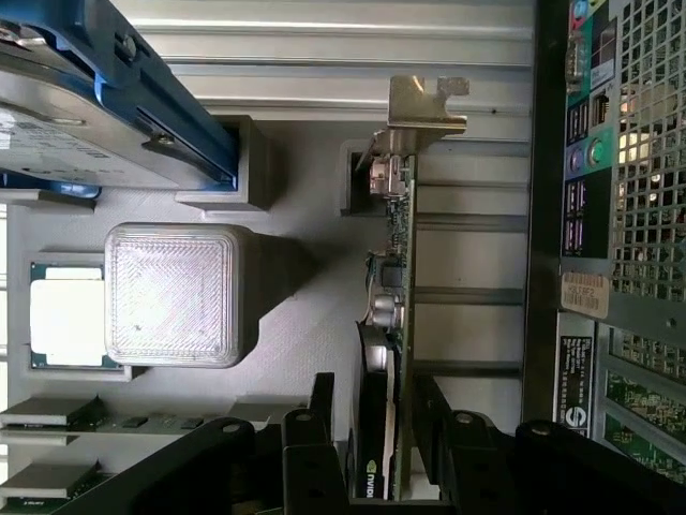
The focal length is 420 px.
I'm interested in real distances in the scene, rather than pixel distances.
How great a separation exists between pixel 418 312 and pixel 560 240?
79mm

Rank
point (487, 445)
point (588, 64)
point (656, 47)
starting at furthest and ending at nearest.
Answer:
point (588, 64), point (656, 47), point (487, 445)

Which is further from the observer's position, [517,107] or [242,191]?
[517,107]

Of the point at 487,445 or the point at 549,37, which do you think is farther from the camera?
the point at 549,37

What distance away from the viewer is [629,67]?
153mm

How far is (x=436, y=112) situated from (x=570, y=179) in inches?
5.09

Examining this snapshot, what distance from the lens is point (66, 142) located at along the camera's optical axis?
0.130m

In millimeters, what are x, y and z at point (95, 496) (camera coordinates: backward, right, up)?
(-74, -44, -42)

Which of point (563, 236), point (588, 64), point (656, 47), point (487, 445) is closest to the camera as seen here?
point (487, 445)

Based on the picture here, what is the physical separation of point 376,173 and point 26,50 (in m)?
0.108

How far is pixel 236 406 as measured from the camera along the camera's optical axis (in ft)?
0.720

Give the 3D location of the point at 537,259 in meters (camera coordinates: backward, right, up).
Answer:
(-0.204, 0.095, 0.002)

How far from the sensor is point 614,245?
16.2 cm

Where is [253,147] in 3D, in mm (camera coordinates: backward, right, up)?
(-187, -39, 51)

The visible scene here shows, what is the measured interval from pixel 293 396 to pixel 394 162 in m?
0.140

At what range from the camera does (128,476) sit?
8.0 centimetres

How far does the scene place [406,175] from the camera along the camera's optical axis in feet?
0.463

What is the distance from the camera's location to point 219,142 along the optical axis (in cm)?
16.2

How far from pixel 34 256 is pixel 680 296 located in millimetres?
275

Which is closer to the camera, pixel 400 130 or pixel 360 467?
pixel 400 130

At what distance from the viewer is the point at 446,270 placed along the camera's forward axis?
227 mm

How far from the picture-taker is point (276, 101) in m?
0.227

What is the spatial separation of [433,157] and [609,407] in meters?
0.148
